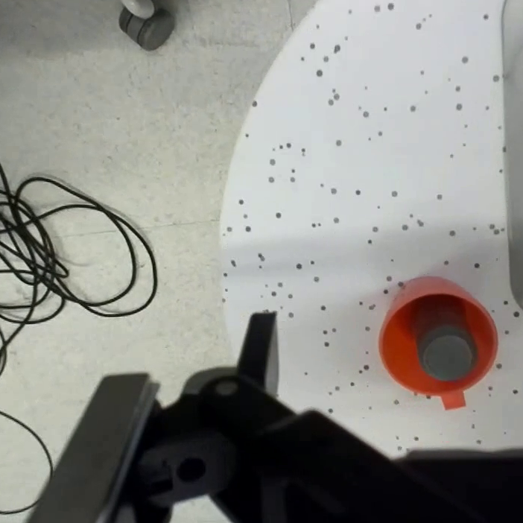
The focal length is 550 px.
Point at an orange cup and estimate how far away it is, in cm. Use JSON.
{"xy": [433, 310], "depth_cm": 26.9}
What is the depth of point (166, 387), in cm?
101.7
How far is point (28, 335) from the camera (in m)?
1.01
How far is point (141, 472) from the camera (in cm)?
9.6
